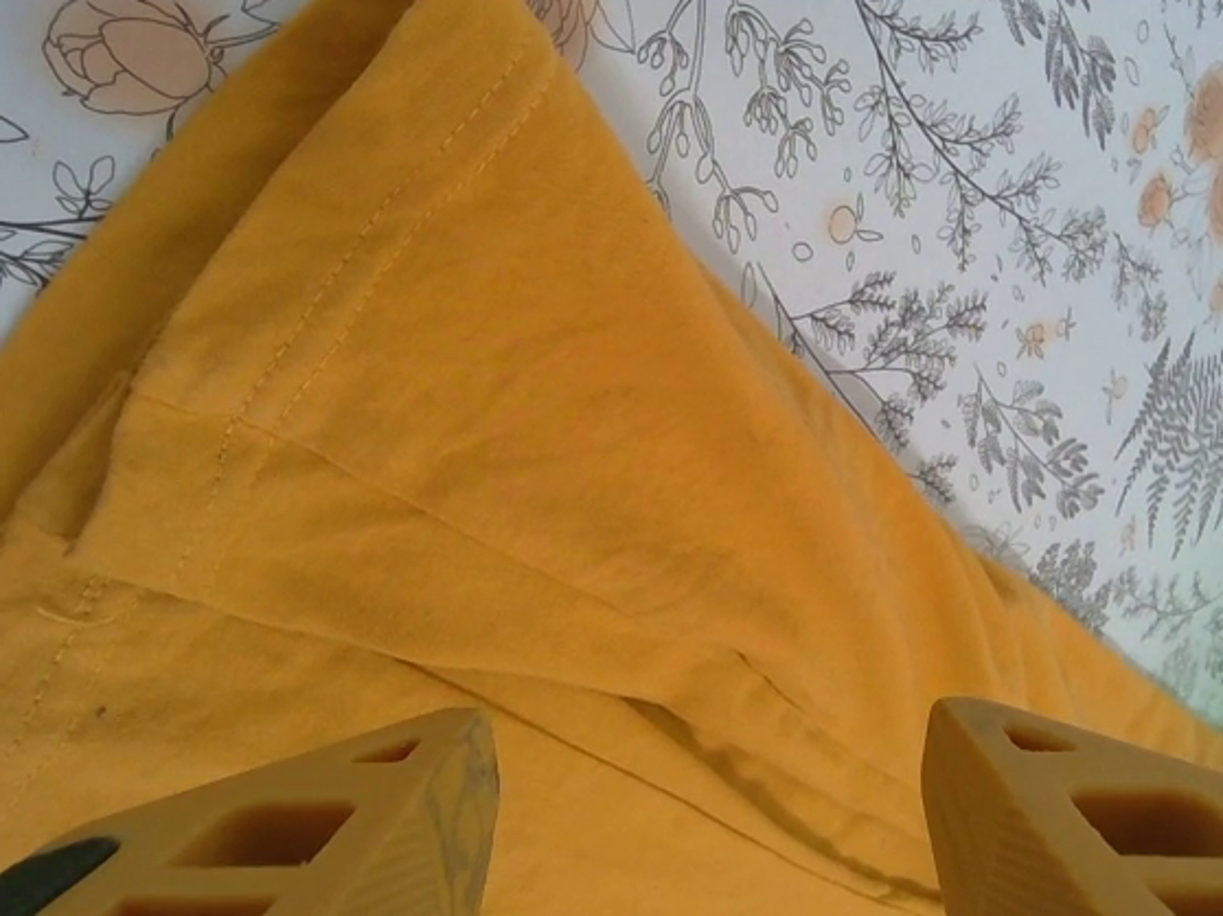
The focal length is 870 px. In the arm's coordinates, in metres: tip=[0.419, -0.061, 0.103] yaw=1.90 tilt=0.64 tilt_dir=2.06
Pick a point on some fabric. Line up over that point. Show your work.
Fabric: pixel (347, 474)
Where the gripper would land: (438, 497)
Gap right in the picture ≈ -0.015 m
Gap up in the picture ≈ 0.008 m
Picture right, in the arm's axes = (cos(yaw), sin(yaw)) = (cos(1.90), sin(1.90)) = (-0.323, 0.946)
Picture up, in the arm's axes = (-sin(yaw), cos(yaw)) = (-0.946, -0.323)
Move = gap right × picture right + gap up × picture up = -0.015 × (-0.323, 0.946) + 0.008 × (-0.946, -0.323) = (-0.003, -0.017) m
Goal = tip + move = (0.419, -0.061) + (-0.003, -0.017) = (0.416, -0.078) m
Length of the move = √((-0.003)² + (-0.017)²) = 0.017 m
Lined up before the move (within 0.02 m)? 0.017 < 0.02, so yes
